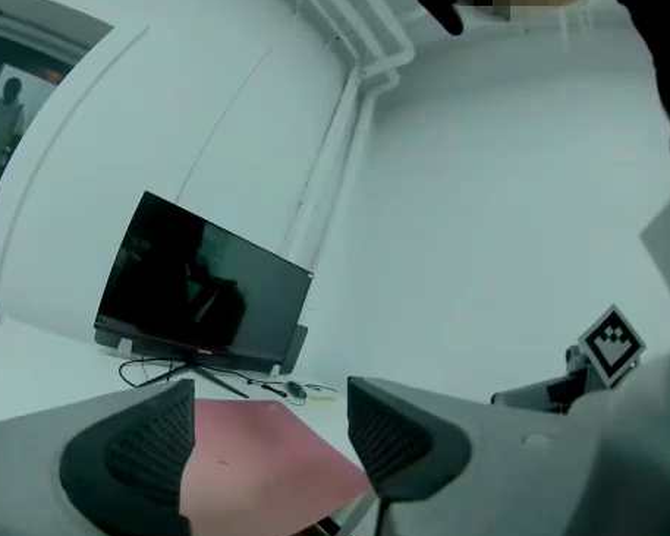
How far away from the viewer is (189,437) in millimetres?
64

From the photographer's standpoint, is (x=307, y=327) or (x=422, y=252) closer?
(x=307, y=327)

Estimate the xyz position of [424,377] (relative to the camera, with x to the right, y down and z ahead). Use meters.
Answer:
(0.420, 0.484, 0.948)

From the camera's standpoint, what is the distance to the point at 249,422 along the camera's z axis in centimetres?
47.4

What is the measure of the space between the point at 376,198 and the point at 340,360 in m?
1.045

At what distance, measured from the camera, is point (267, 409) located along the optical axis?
584mm

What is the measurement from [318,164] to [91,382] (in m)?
1.254

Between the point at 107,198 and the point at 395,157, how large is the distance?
164.2cm

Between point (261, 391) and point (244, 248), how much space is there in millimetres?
513

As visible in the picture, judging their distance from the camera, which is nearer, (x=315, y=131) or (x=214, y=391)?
(x=214, y=391)

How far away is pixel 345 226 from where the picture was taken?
1357 millimetres

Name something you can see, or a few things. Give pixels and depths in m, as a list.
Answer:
- mat (257, 473): 0.311 m

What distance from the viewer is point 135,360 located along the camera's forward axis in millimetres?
443

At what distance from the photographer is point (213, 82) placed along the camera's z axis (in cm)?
66.7

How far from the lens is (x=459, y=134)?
1266 millimetres

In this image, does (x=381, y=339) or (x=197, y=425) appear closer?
(x=197, y=425)

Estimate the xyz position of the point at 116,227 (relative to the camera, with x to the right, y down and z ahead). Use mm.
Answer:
(-678, -137, 482)

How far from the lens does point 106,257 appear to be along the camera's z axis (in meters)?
0.461
